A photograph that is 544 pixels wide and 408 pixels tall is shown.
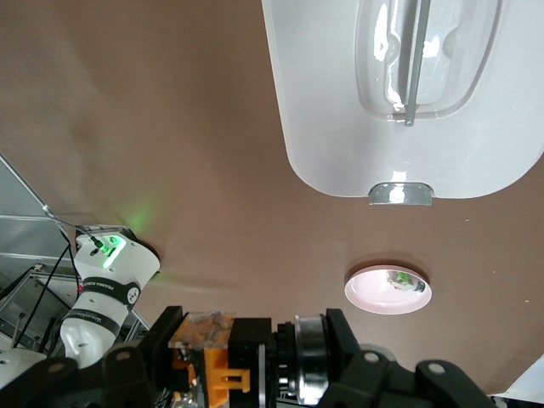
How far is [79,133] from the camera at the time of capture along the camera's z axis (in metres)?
0.584

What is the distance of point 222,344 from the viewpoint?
0.417ft

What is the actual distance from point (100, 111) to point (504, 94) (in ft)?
1.815

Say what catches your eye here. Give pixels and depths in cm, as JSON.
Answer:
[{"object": "orange switch", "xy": [213, 366], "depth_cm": 12.4}]

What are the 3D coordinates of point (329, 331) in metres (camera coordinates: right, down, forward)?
(0.024, 0.054, 0.143)

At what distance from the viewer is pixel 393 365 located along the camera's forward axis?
0.115m

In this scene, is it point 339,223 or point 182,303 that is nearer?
point 339,223

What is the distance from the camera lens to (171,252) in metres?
0.805

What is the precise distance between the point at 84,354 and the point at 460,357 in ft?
3.121

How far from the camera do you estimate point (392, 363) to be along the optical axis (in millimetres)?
116

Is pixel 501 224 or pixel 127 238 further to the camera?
pixel 127 238

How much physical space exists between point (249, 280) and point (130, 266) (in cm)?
28.4

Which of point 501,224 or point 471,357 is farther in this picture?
point 471,357

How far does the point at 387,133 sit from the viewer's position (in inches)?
12.05

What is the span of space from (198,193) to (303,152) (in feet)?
1.144

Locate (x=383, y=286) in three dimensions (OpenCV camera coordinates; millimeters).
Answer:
(238, 171, 718)

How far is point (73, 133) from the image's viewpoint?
0.585 metres

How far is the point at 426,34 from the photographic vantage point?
244mm
